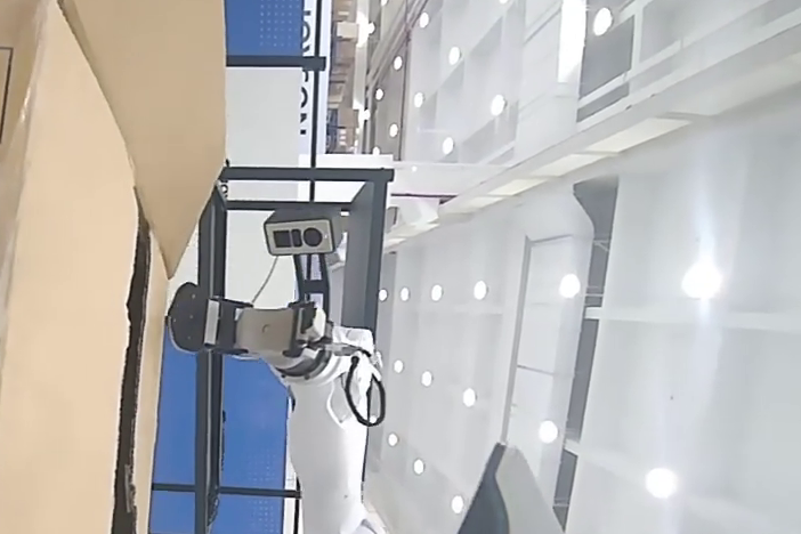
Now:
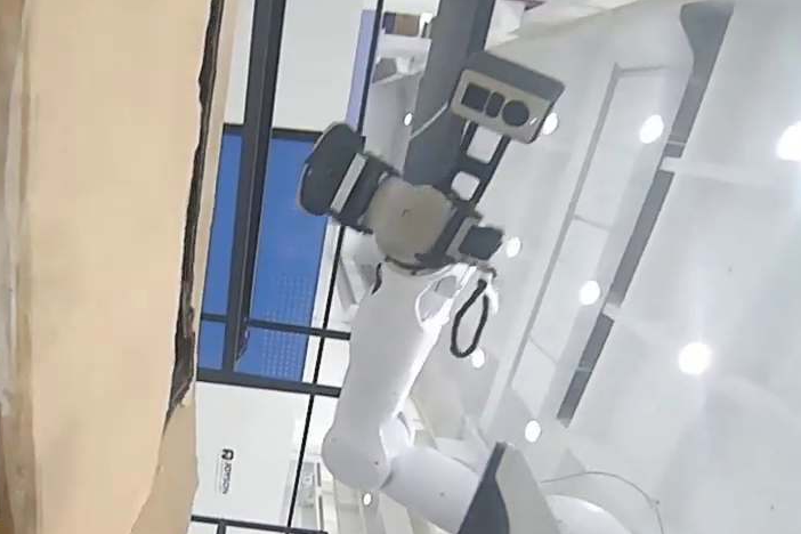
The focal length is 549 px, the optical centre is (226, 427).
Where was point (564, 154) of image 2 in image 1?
[497, 315]
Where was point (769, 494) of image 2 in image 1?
out of view
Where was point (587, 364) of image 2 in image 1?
[561, 499]
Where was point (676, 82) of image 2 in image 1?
[582, 246]
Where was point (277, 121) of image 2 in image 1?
hidden
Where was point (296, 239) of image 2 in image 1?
[266, 407]
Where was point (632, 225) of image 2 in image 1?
[572, 367]
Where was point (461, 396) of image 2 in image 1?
out of view
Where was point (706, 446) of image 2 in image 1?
out of view
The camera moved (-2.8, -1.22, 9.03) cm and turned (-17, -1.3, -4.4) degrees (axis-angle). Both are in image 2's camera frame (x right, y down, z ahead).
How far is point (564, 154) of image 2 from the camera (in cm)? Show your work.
In image 1: (497, 315)
Lens distortion: too large to triangulate
Estimated depth ≈ 492.0 cm
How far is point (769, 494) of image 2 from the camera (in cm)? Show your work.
In image 1: out of view, so can't triangulate
Estimated depth ≈ 325.5 cm
